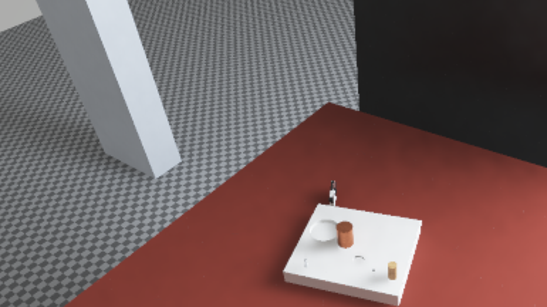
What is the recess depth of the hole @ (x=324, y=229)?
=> Approximately 0.8 centimeters.
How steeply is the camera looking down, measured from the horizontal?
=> Approximately 35°.
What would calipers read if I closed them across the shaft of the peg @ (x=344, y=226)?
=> Approximately 2.7 centimeters.
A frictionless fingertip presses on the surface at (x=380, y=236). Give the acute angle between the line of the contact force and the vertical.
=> Approximately 0°.
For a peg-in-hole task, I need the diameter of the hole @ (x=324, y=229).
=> Approximately 5.1 centimeters.
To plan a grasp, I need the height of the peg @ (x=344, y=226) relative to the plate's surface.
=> Approximately 3.5 centimeters.
